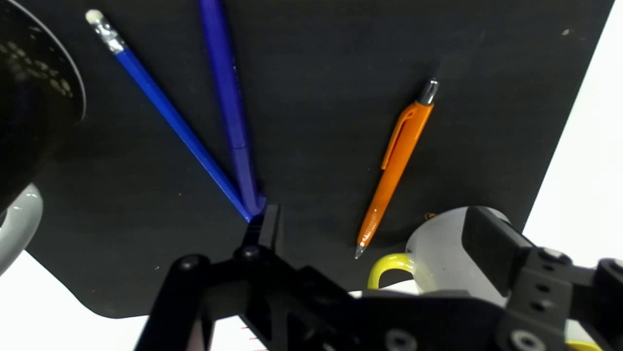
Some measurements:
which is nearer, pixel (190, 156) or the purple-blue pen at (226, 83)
The purple-blue pen at (226, 83)

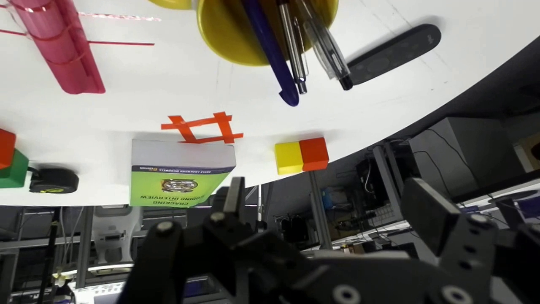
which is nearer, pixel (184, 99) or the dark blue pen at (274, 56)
The dark blue pen at (274, 56)

